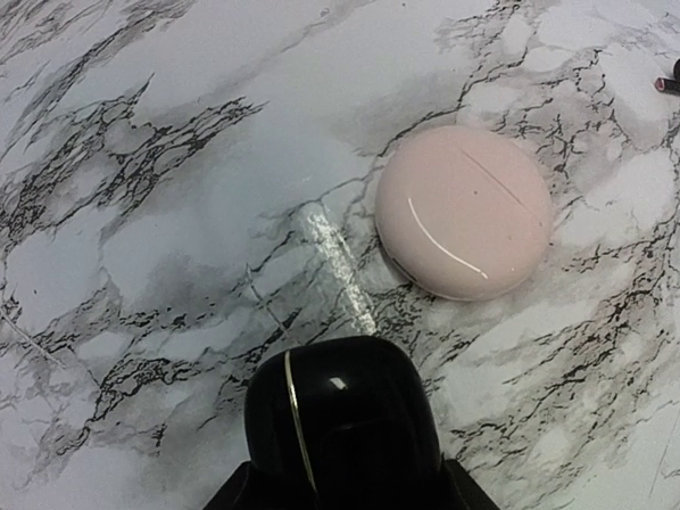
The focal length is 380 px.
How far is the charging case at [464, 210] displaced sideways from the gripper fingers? 1.1 in to the right
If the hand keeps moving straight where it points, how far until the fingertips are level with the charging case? 1.1 in
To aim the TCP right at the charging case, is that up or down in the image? Up
